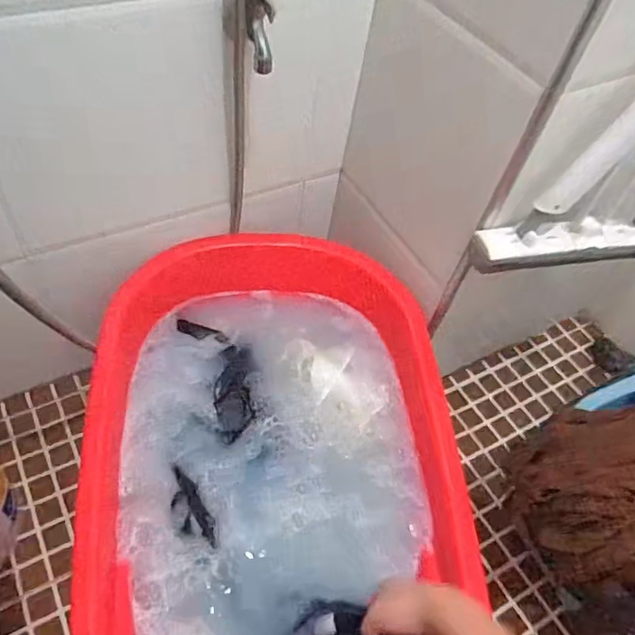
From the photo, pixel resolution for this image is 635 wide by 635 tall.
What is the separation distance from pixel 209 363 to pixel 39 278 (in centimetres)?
27.1

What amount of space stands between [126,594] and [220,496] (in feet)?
0.52

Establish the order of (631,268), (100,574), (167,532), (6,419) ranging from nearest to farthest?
(100,574) → (167,532) → (6,419) → (631,268)

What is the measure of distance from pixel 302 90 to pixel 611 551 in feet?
2.31

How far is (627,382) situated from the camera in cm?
76.4

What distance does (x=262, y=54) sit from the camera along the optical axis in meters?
0.62

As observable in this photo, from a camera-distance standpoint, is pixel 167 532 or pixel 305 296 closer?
pixel 167 532

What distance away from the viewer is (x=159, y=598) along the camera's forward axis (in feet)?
1.92

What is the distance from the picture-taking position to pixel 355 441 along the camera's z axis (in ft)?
2.46

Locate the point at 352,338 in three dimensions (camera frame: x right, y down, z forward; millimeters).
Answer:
(57, 35, 869)

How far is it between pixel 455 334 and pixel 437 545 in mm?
586

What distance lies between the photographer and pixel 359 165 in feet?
2.95

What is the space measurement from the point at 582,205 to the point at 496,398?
0.49m

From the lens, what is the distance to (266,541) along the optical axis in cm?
64.1

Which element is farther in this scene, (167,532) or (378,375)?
(378,375)

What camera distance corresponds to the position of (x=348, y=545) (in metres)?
0.65

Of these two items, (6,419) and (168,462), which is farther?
(6,419)

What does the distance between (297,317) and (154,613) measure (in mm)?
482

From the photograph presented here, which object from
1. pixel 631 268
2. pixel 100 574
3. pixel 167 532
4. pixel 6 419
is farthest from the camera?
pixel 631 268

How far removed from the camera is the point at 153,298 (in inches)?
31.98

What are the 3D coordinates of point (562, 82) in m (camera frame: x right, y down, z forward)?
(0.235, -0.225, 0.539)

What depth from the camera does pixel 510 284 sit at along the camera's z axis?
117.7cm

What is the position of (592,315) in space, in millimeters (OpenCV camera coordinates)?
(594, -1, 1181)
